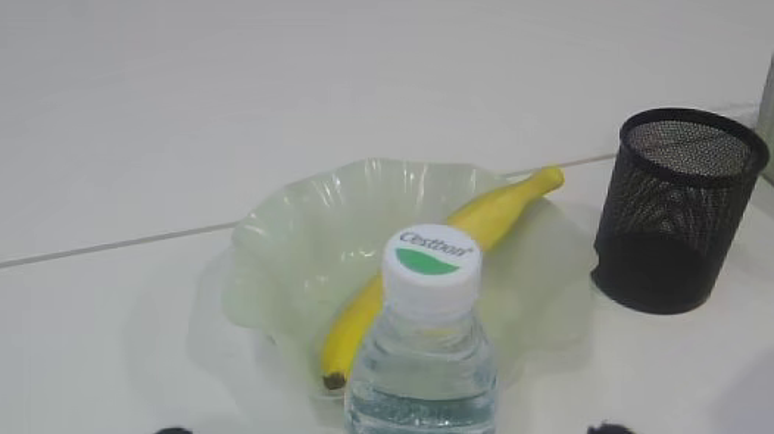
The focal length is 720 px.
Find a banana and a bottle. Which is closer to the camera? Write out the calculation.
Banana: at (492, 214), depth ≈ 45.1 cm
Bottle: at (421, 395), depth ≈ 25.0 cm
Comparison: 25.0 < 45.1
Answer: bottle
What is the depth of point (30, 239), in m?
0.52
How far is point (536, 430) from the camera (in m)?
0.40
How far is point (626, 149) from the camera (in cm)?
42.4
